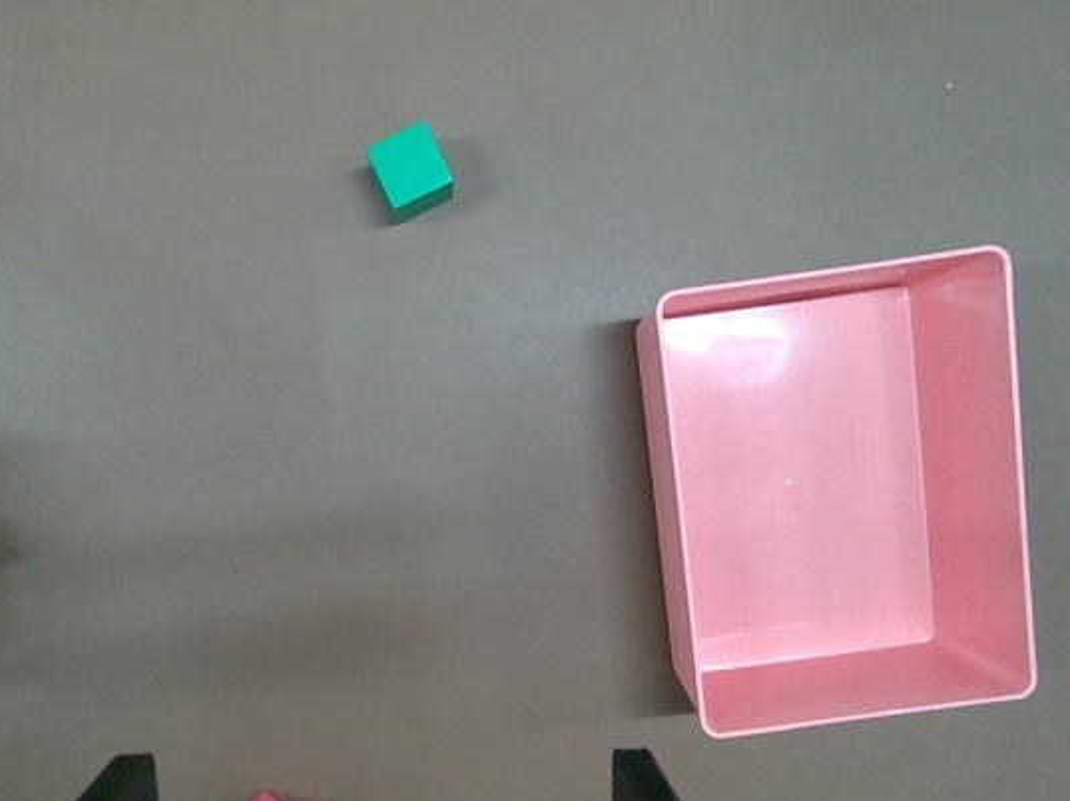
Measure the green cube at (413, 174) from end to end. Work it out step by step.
True span ~ 5.7 cm
Endpoints: (395, 136), (429, 208)
Span in the image = sqrt((429 - 395)**2 + (208 - 136)**2) = 80 px
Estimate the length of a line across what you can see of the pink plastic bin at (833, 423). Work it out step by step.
True span ~ 25.7 cm
Endpoints: (658, 514), (1020, 473)
Span in the image = sqrt((1020 - 658)**2 + (514 - 473)**2) = 364 px
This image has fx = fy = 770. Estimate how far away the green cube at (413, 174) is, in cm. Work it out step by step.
Distance = focal length * true span / span in the image = 770 * 5.7 / 80 = 54.9 cm
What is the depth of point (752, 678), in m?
0.631
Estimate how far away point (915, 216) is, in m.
0.607
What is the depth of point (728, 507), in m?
0.634
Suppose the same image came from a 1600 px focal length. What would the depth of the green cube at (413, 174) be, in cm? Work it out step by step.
Distance = focal length * true span / span in the image = 1600 * 5.7 / 80 = 114.0 cm
